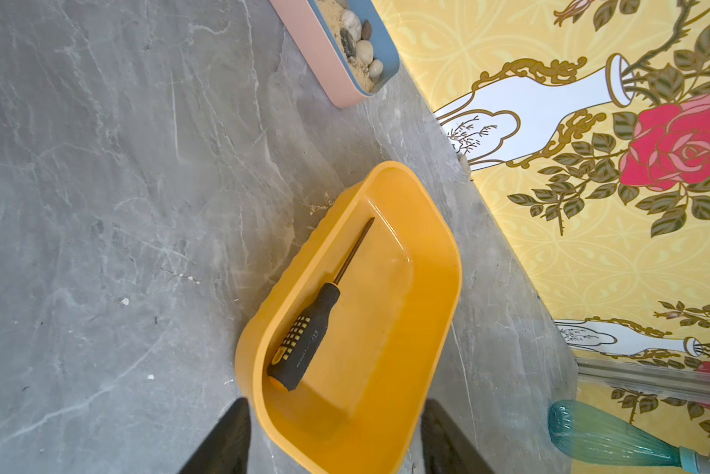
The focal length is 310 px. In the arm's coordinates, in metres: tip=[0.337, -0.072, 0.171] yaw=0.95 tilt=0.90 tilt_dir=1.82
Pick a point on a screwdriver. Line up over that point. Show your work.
Screwdriver: at (296, 351)
Where the gripper would land: (185, 349)
Gap right in the picture ≈ 0.078 m
Gap up in the picture ≈ -0.006 m
Picture right, in the arm's axes = (cos(yaw), sin(yaw)) = (cos(0.95), sin(0.95)) = (0.582, 0.813)
Picture up, in the arm's axes = (-sin(yaw), cos(yaw)) = (-0.813, 0.582)
Move = gap right × picture right + gap up × picture up = 0.078 × (0.582, 0.813) + (-0.006) × (-0.813, 0.582) = (0.050, 0.060) m
Target = tip + move = (0.337, -0.072) + (0.050, 0.060) = (0.387, -0.012) m
Distance to move = √(0.050² + 0.060²) = 0.078 m
Already lined up (within 0.02 m)? 0.078 ≥ 0.02, so no
